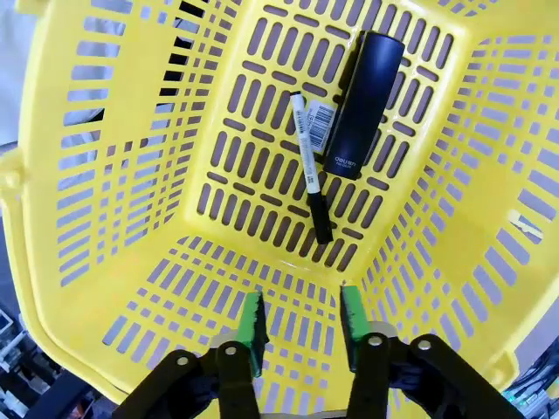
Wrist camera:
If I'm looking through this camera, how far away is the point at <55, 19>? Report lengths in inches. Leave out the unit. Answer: 3.4
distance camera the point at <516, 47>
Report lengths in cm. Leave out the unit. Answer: 14.6
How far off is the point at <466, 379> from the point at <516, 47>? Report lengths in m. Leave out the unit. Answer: 0.204
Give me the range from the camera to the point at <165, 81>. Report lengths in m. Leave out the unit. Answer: 0.187
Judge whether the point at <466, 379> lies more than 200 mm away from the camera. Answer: No
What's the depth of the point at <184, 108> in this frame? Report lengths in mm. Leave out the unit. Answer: 225
